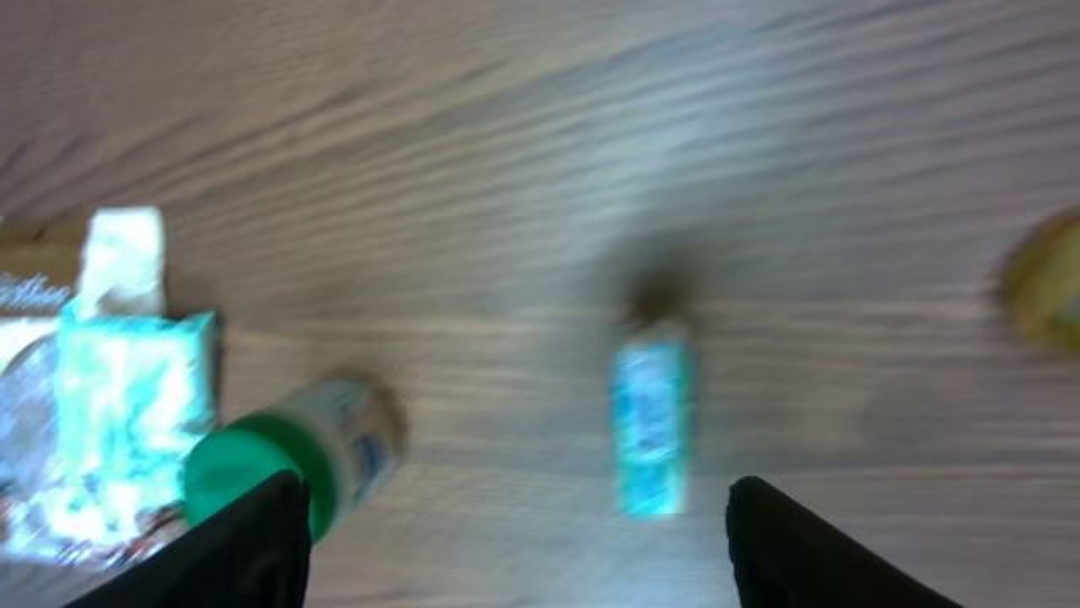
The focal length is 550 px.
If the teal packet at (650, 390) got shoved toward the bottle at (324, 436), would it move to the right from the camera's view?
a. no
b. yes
a
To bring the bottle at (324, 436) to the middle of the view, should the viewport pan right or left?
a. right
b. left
b
